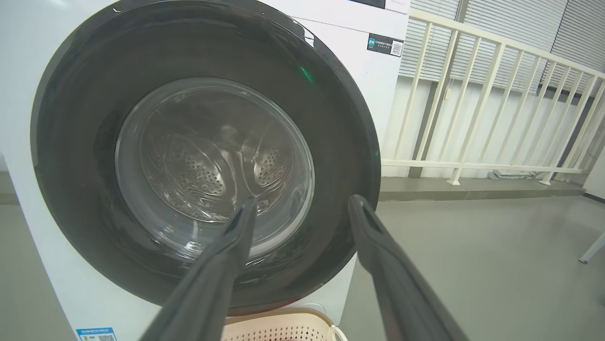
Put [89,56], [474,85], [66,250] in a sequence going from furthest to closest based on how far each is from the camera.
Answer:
[474,85], [66,250], [89,56]

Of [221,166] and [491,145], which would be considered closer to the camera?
[221,166]

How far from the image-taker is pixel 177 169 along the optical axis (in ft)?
1.324

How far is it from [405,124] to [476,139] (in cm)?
67.7

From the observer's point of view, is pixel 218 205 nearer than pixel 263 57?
No

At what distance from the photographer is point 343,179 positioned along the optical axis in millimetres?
370

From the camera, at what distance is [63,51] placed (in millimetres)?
248

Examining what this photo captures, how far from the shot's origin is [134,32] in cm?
25.5

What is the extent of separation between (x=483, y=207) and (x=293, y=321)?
1.555 m

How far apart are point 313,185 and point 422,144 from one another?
4.978ft

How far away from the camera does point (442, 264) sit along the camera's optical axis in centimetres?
93.3

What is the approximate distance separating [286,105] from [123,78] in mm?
211

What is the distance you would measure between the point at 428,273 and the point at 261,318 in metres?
0.692

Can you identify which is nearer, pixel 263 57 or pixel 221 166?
pixel 263 57

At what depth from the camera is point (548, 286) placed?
34.18 inches

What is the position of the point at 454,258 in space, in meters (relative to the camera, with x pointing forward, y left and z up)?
(0.977, -0.655, -0.395)

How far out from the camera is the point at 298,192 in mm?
420

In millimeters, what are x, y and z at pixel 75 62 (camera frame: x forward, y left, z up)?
(253, 263, 121)

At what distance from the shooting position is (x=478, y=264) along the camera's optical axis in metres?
0.951

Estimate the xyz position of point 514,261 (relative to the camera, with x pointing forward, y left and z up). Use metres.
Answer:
(0.991, -0.945, -0.422)

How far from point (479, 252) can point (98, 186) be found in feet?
4.486

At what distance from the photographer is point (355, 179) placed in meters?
0.361

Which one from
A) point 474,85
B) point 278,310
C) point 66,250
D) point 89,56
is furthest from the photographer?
point 474,85
